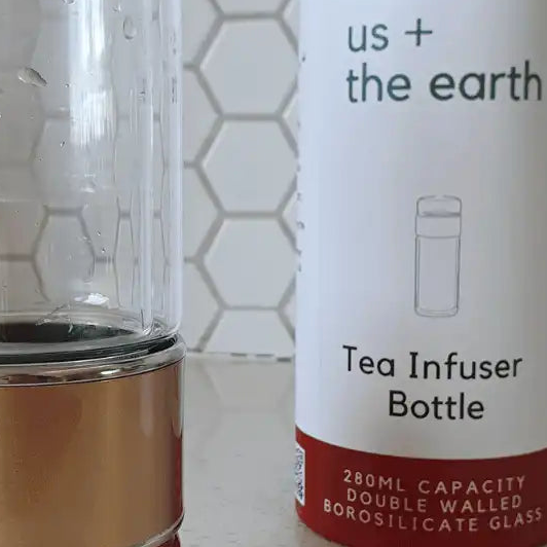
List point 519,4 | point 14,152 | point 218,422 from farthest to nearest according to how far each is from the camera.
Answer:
point 218,422 > point 519,4 > point 14,152

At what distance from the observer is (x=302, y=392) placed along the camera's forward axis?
51 cm

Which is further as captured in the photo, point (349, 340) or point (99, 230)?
point (349, 340)

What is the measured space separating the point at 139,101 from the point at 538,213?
18cm

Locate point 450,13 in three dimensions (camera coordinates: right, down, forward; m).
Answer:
(0.07, -0.10, 0.46)

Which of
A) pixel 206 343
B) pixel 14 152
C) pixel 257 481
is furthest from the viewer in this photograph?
pixel 206 343

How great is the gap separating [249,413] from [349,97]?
0.32m

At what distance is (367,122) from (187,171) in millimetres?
431

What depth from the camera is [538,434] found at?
1.61 ft

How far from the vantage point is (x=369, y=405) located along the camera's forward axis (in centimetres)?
49

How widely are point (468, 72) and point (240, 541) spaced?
226 mm

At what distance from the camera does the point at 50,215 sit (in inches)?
15.7

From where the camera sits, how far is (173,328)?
38 centimetres

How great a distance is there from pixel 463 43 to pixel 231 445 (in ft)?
1.01

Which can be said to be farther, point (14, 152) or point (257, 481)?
point (257, 481)

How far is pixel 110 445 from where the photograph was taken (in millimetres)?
322

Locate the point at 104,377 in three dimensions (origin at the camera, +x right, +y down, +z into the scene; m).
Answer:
(-0.05, 0.03, 0.32)

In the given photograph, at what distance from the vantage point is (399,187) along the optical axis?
0.47m

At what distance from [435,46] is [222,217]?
45 centimetres

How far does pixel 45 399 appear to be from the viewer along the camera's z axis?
0.31 metres

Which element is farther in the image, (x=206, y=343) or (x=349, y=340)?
(x=206, y=343)

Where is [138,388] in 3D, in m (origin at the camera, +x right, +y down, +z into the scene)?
(-0.04, 0.03, 0.33)

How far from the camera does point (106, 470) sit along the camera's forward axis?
0.32 m
